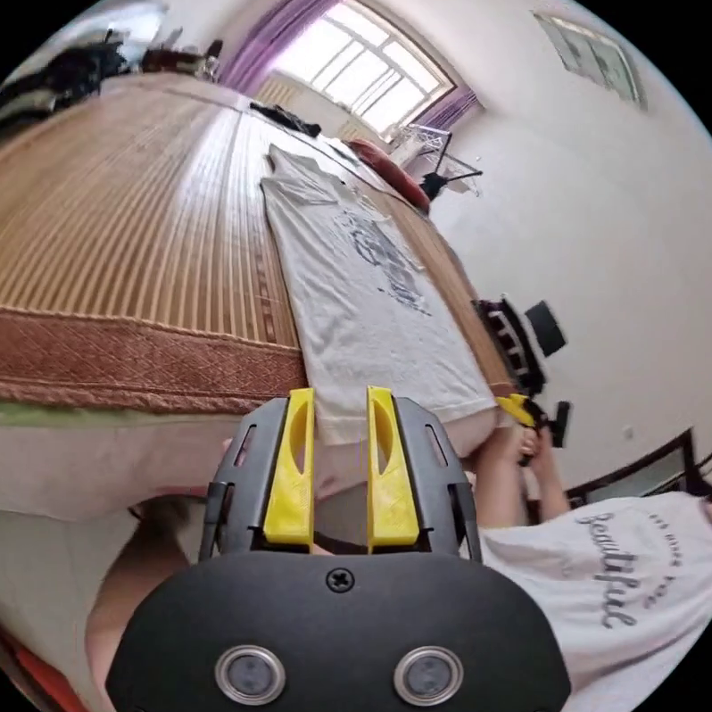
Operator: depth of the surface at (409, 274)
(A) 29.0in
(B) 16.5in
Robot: A
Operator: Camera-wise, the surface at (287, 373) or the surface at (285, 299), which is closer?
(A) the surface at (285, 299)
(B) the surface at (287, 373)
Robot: B
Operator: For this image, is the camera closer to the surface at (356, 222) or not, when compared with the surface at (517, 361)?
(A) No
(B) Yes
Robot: B
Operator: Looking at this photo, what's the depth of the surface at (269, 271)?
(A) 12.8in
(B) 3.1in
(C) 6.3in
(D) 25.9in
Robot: A
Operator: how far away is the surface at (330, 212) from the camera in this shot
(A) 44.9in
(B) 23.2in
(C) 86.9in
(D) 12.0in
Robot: B
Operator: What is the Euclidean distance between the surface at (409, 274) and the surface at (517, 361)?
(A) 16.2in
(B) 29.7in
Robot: B
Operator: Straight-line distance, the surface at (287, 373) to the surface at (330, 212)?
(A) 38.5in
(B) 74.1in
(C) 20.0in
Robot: C
